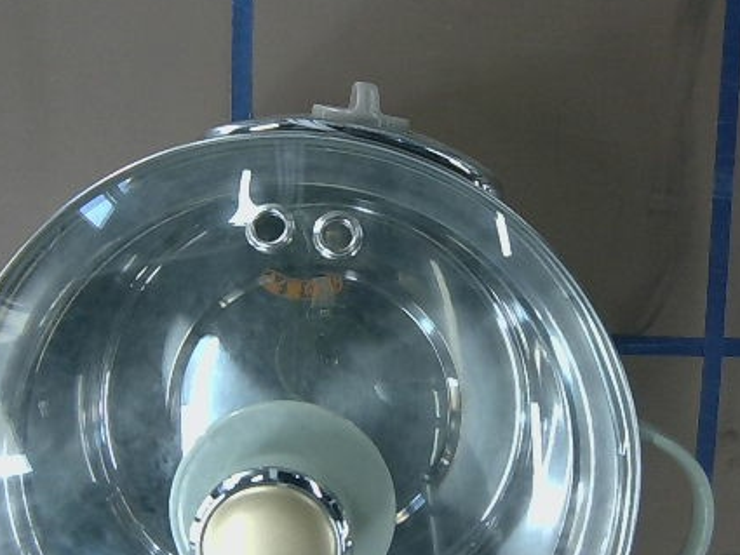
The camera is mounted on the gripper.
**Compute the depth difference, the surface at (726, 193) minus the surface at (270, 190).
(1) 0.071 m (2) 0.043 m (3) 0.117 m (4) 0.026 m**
(3) 0.117 m

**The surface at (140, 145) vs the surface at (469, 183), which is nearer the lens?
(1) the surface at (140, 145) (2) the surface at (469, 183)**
(2) the surface at (469, 183)

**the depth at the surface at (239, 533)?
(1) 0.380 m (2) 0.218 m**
(2) 0.218 m

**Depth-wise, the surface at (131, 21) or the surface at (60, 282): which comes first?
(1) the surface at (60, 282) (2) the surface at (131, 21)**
(1) the surface at (60, 282)

